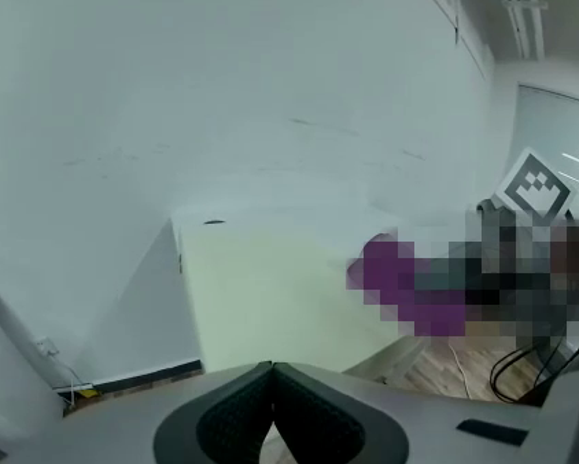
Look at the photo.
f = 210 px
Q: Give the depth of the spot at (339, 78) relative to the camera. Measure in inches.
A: 28.4 in.
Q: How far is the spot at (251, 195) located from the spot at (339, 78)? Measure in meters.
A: 0.566 m.
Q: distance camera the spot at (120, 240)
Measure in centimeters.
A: 51.1 cm.
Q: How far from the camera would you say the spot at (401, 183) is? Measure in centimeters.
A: 115.2 cm.
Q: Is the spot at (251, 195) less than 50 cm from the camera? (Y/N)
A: N.
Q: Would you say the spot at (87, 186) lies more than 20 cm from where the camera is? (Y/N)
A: Y.
